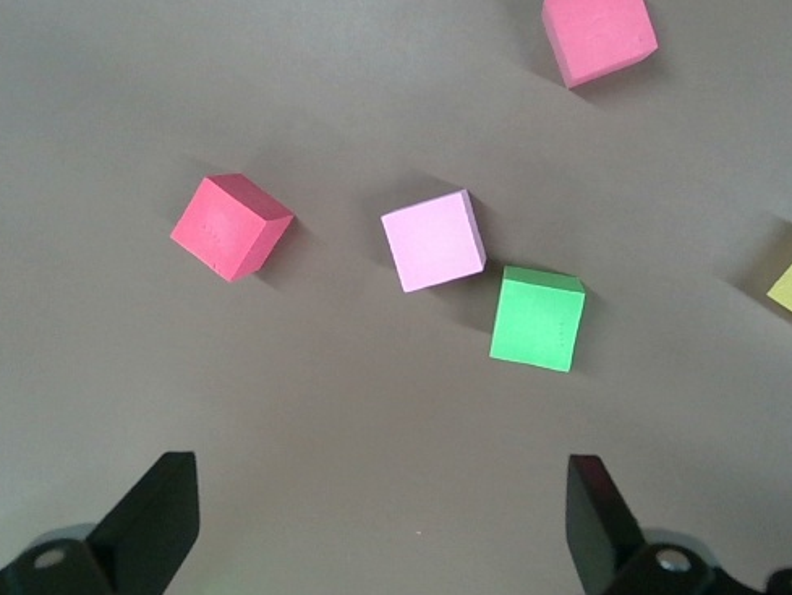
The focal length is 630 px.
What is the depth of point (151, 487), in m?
0.131
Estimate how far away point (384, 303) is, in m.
0.543
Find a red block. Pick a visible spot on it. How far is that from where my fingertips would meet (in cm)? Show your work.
Where the fingertips would meet: at (381, 490), depth ≈ 16.4 cm
Red block: at (230, 226), depth ≈ 49.1 cm
Forward = object depth − fingertip depth = 49.1 − 16.4 = 32.7 cm
Right of the fingertips ≈ -13.9 cm
Down from the fingertips ≈ -8.3 cm
Total distance = √(forward² + right² + down²) = √(32.7² + (-13.9)² + (-8.3)²) = 36.5 cm
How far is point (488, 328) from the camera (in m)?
0.532
